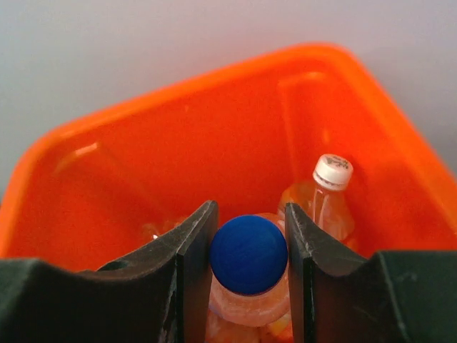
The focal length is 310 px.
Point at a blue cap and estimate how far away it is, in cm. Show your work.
Position in the image: (248, 249)
Edges: (248, 215), (248, 294)
Apparent span = 294 - 215 = 79 px
True span: about 2.8 cm
Distance = focal length * true span / apparent span = 310 * 2.8 / 79 = 11.0 cm
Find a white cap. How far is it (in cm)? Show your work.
Position in the image: (332, 174)
Edges: (316, 165), (349, 179)
Apparent span = sqrt((349 - 316)^2 + (179 - 165)^2) = 36 px
True span: about 3.1 cm
Distance = focal length * true span / apparent span = 310 * 3.1 / 36 = 26.7 cm
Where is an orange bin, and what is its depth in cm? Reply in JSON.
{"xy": [227, 135], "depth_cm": 31.3}
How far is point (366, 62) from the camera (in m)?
0.35
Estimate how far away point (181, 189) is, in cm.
35.1
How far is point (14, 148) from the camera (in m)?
0.43
